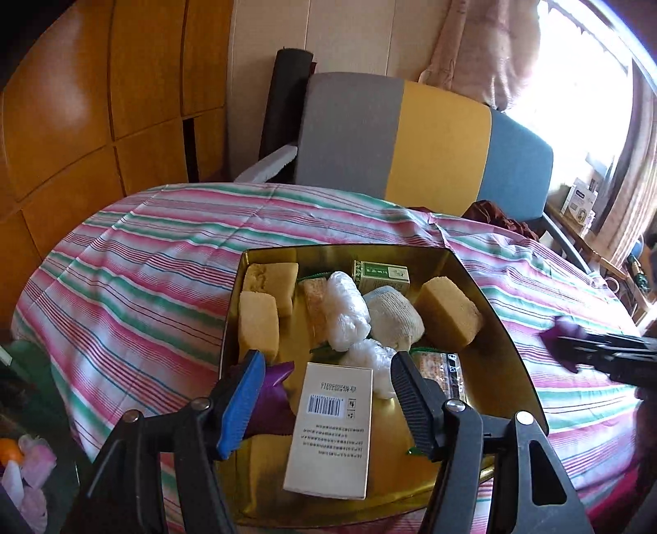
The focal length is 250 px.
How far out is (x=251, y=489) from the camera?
0.151 meters

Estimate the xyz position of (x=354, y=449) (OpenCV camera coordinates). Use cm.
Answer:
(1.8, 10.3, 13.6)

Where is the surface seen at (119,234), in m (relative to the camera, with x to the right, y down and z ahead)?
(-0.430, -0.109, 0.385)

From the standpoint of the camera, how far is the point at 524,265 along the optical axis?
1.330ft

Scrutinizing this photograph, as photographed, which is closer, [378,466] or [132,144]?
[378,466]

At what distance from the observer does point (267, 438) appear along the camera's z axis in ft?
0.612

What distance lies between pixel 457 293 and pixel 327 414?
0.197 metres

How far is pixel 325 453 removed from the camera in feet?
0.438

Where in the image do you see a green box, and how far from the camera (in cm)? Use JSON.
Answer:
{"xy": [382, 276], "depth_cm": 30.0}

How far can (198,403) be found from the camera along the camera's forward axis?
7.2 centimetres

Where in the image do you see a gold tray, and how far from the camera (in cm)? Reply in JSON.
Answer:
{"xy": [495, 323], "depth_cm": 23.6}

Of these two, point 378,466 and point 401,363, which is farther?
point 378,466

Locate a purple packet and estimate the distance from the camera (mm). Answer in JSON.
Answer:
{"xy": [271, 394], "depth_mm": 184}

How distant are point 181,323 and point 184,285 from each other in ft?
0.222

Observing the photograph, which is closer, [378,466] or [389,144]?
[378,466]

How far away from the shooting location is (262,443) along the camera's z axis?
183 millimetres

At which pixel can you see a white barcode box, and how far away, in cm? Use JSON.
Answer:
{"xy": [332, 426], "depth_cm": 14.7}

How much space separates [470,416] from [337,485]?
0.329ft

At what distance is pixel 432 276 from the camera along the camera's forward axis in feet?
1.144

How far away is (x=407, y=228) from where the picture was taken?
438mm

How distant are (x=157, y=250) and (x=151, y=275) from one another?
0.223 ft
